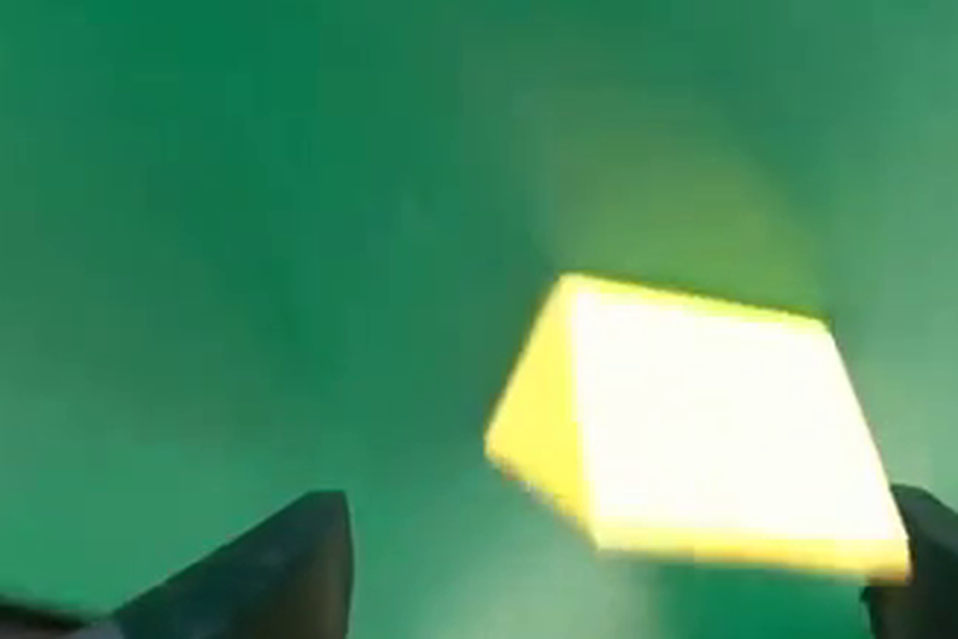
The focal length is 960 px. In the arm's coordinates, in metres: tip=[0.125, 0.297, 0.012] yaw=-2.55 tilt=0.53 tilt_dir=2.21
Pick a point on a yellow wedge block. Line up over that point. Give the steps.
Yellow wedge block: at (698, 423)
Spot straight below the gripper: (604, 396)
Offset right in the picture ≈ 0.007 m
Offset up in the picture ≈ 0.018 m, ignoring height (the point only appears below the landing spot because of the viewpoint)
Picture right, in the arm's axes = (cos(yaw), sin(yaw)) = (cos(-2.55), sin(-2.55)) = (-0.830, -0.558)
Picture up, in the arm's axes = (-sin(yaw), cos(yaw)) = (0.558, -0.830)
Move = offset right × picture right + offset up × picture up = 0.007 × (-0.830, -0.558) + 0.018 × (0.558, -0.830) = (0.004, -0.019) m
Goal = tip + move = (0.125, 0.297) + (0.004, -0.019) = (0.129, 0.278) m
Length of the move = √(0.004² + (-0.019)²) = 0.019 m
Lined up before the move (within 0.02 m)? 0.019 < 0.02, so yes
